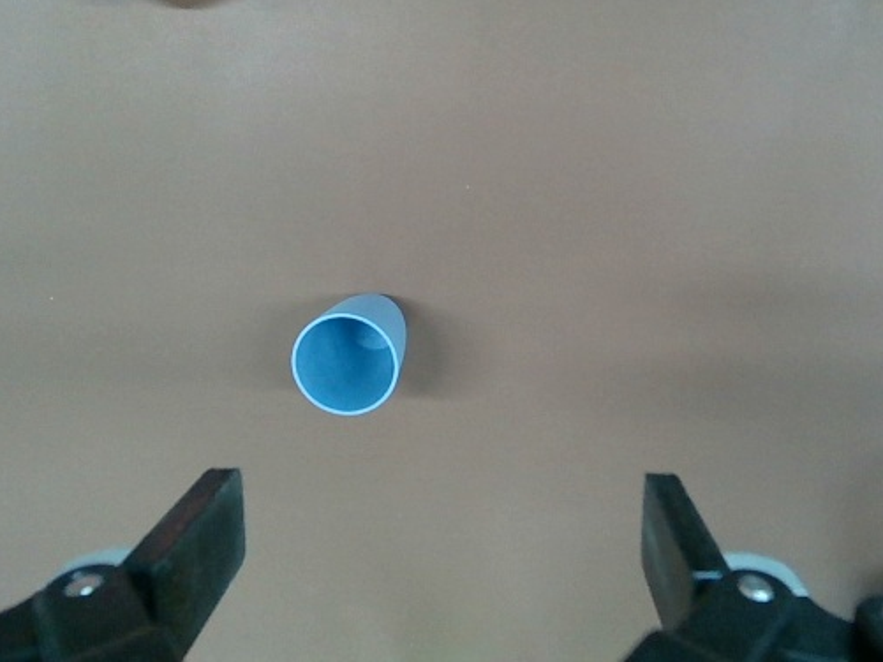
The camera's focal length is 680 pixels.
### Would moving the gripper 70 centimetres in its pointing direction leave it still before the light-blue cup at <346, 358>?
No.

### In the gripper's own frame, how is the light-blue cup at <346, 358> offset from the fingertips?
10.9 centimetres left, 8.4 centimetres down and 39.8 centimetres forward.

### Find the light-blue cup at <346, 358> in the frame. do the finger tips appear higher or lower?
Lower.

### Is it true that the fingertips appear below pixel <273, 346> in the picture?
Yes.

